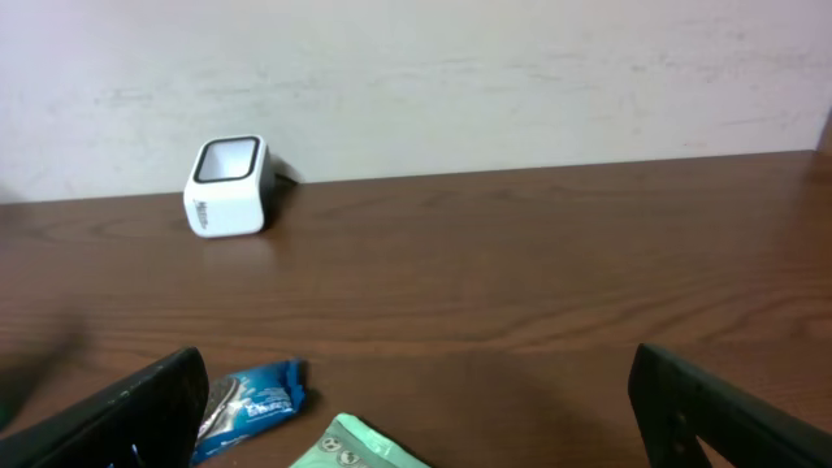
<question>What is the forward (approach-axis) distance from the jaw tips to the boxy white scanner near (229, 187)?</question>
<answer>About 38.6 centimeters.</answer>
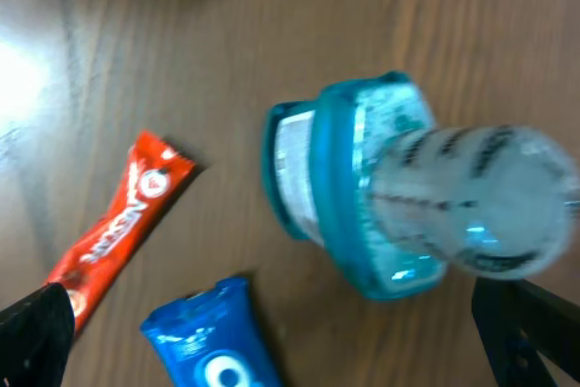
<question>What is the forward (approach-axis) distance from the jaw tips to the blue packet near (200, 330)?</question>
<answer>About 8.6 centimeters.</answer>
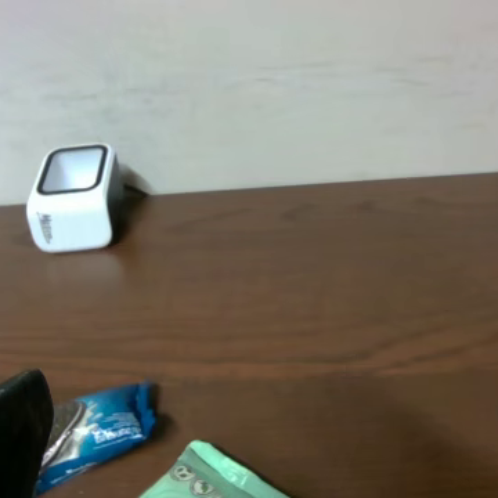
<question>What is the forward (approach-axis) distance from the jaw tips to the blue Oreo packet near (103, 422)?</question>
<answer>About 12.6 centimeters.</answer>
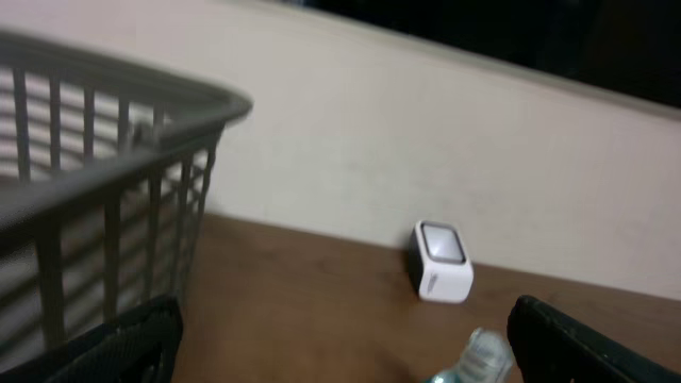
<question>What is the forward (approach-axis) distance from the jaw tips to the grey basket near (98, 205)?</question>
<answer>About 6.8 centimeters.</answer>
